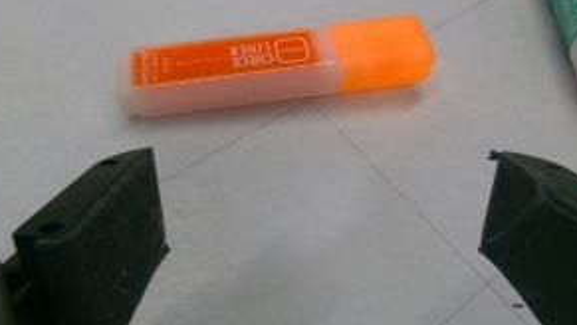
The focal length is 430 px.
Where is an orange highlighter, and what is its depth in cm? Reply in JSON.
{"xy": [344, 58], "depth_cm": 15.4}
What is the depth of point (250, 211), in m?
0.14
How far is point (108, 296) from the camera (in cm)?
7.9
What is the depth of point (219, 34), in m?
0.18
